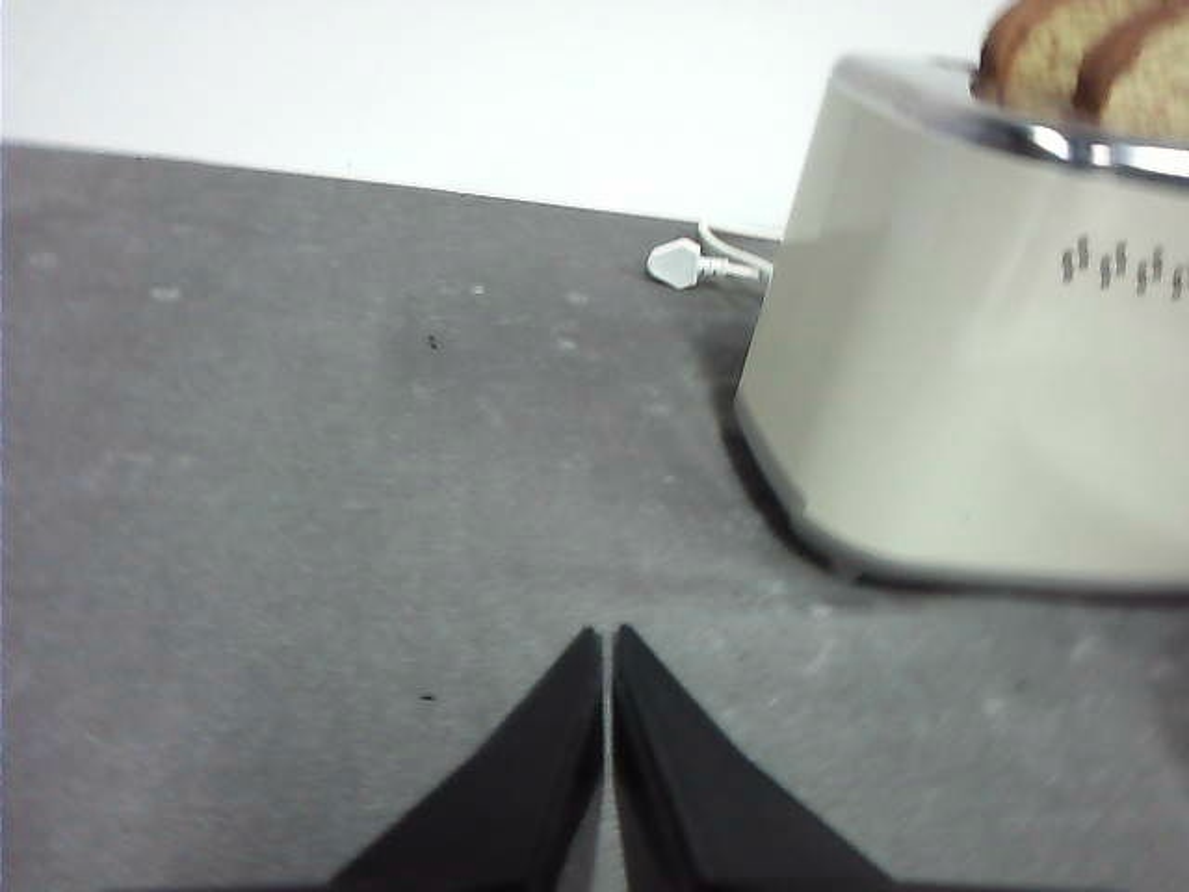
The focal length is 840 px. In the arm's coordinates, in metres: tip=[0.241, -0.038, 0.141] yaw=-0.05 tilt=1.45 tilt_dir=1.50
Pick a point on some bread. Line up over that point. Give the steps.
Bread: pixel (1137, 73)
Where the gripper would land: below the picture
Error right in the picture ≈ 0.166 m
Error up in the picture ≈ 0.220 m
Picture right, in the arm's axes = (cos(yaw), sin(yaw)) = (cos(-0.05), sin(-0.05)) = (0.999, -0.050)
Picture up, in the arm's axes = (-sin(yaw), cos(yaw)) = (0.050, 0.999)
Move = error right × picture right + error up × picture up = 0.166 × (0.999, -0.050) + 0.220 × (0.050, 0.999) = (0.177, 0.211) m
New position = tip + move = (0.241, -0.038) + (0.177, 0.211) = (0.418, 0.173) m
Distance to move = √(0.177² + 0.211²) = 0.275 m
Lined up to begin with (within 0.02 m)? 0.275 ≥ 0.02, so no
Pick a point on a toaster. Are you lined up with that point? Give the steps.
Toaster: pixel (976, 355)
Where the gripper would land: below the picture
Error right in the picture ≈ 0.125 m
Error up in the picture ≈ 0.173 m
Picture right, in the arm's axes = (cos(yaw), sin(yaw)) = (cos(-0.05), sin(-0.05)) = (0.999, -0.050)
Picture up, in the arm's axes = (-sin(yaw), cos(yaw)) = (0.050, 0.999)
Move = error right × picture right + error up × picture up = 0.125 × (0.999, -0.050) + 0.173 × (0.050, 0.999) = (0.134, 0.167) m
New position = tip + move = (0.241, -0.038) + (0.134, 0.167) = (0.375, 0.129) m
Distance to move = √(0.134² + 0.167²) = 0.214 m
Lined up (within 0.02 m)? 0.214 ≥ 0.02, so no
